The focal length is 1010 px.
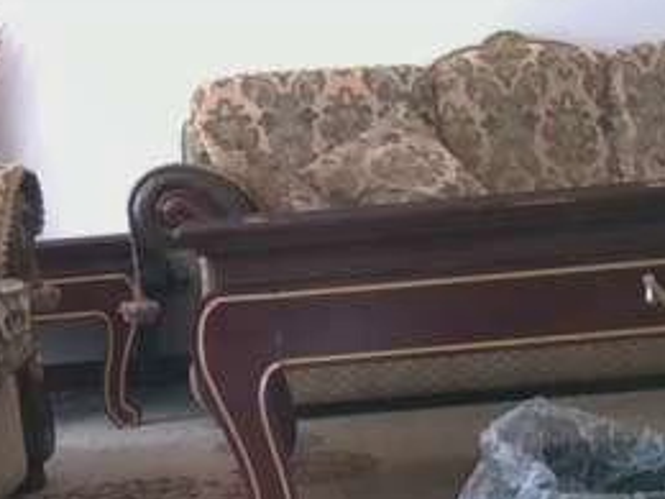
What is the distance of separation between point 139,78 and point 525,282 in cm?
232.3

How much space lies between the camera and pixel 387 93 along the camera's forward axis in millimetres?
3174

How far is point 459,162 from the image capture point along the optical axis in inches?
121.00

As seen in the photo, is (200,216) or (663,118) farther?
(663,118)

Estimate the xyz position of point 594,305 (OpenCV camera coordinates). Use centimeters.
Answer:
(35.5, 7.9, 140.1)

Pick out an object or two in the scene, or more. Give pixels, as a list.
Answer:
- crinkly clear bag (610, 490)

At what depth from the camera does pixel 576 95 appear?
3.219 meters

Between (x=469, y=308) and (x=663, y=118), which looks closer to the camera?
(x=469, y=308)

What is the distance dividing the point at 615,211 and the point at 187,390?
6.134 ft

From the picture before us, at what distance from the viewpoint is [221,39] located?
11.335ft

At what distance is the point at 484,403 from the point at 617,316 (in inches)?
47.87

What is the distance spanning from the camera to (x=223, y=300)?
1.350 meters

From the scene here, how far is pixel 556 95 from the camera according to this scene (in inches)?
126.33

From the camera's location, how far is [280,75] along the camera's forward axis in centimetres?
318.7

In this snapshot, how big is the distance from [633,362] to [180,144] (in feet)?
5.483

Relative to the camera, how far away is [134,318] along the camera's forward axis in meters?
2.566

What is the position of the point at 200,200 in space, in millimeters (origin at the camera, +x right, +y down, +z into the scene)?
(-327, -116, 2526)

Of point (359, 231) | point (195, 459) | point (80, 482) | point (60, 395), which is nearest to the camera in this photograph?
point (359, 231)
